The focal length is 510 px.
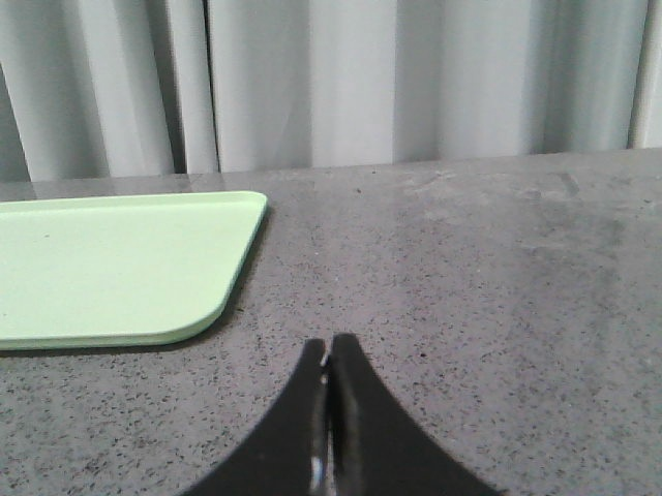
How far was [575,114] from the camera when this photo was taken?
2.123 feet

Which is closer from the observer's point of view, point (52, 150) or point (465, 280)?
point (465, 280)

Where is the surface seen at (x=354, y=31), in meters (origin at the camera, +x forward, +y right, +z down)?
(0.612, 0.032, -0.245)

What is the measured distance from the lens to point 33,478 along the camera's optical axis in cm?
21.7

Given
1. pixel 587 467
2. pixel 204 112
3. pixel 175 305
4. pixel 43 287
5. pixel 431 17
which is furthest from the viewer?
pixel 204 112

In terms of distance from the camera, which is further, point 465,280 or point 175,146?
point 175,146

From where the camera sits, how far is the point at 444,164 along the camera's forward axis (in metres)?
0.639

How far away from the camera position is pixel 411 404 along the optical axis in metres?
0.244

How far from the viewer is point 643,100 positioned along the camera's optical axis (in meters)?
0.629

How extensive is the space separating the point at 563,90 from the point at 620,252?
0.334 meters

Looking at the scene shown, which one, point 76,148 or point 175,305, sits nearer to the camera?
point 175,305

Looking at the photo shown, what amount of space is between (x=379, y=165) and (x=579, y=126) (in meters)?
0.258

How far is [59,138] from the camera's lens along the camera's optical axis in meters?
0.685

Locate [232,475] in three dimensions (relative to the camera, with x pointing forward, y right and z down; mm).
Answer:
(65, -12, 30)

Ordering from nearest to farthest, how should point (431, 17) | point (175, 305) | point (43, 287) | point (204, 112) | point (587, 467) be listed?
point (587, 467) < point (175, 305) < point (43, 287) < point (431, 17) < point (204, 112)

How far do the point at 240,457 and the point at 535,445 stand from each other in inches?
7.38

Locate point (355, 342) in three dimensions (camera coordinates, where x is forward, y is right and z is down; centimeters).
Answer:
(10.7, 0.6, 2.2)

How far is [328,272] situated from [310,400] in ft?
0.971

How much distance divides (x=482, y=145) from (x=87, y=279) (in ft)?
1.620

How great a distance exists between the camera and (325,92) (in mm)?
650

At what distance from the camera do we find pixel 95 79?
0.643 m

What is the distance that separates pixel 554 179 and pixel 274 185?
1.021 feet

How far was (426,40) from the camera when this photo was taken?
0.614m
